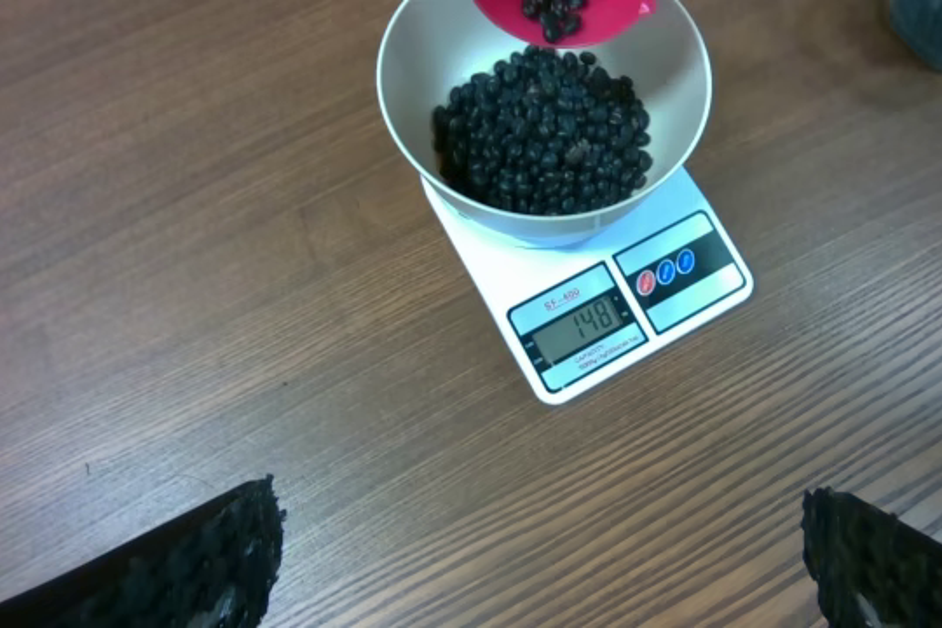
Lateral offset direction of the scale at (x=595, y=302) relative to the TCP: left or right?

right

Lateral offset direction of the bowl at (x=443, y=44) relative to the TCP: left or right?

left

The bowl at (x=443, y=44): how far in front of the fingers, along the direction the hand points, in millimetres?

284

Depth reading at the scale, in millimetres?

335

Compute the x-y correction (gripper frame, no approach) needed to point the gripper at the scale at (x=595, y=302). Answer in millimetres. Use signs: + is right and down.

(23, 68)

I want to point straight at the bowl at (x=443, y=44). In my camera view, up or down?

up

